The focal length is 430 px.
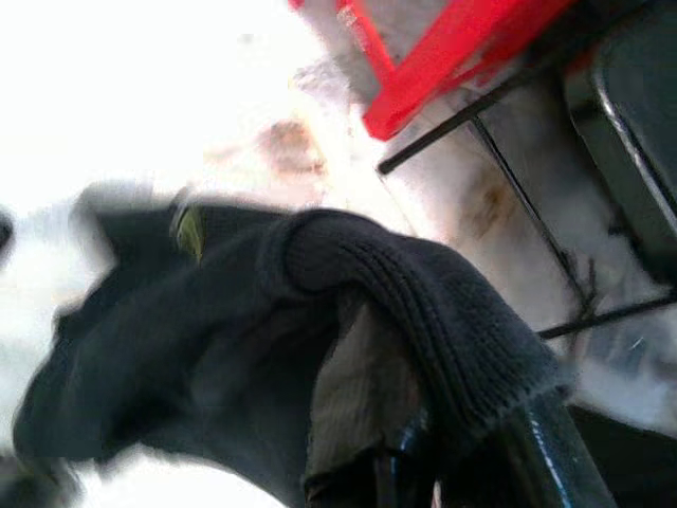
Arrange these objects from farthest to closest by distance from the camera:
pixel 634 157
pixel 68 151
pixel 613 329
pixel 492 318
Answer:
pixel 613 329 > pixel 68 151 > pixel 634 157 > pixel 492 318

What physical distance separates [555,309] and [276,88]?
0.707 metres

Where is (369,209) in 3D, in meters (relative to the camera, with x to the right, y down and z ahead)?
(0.056, -0.078, 0.763)

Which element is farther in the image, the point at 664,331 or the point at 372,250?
the point at 664,331

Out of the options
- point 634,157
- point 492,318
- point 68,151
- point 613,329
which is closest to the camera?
point 492,318

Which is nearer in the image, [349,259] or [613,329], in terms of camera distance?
[349,259]

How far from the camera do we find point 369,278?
0.226ft

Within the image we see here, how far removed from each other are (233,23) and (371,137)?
0.302 meters

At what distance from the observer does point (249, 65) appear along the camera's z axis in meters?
0.713

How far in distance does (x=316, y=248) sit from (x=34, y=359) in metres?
0.647

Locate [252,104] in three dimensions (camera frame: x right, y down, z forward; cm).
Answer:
(-14.3, -24.7, 70.8)

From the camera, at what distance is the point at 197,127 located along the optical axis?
673 mm

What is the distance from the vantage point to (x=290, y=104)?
73.1cm

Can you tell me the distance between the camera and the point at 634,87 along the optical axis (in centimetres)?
42.3

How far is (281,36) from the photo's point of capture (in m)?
0.739

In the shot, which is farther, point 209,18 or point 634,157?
point 209,18

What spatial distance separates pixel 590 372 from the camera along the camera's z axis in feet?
2.770

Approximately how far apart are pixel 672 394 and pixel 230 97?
3.443ft

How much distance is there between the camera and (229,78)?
69.9 centimetres

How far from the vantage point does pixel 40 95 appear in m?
0.605

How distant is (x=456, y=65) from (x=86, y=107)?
0.545 metres

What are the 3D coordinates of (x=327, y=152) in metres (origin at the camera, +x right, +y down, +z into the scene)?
(-0.019, -0.174, 0.744)

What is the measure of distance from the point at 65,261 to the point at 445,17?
2.005 ft
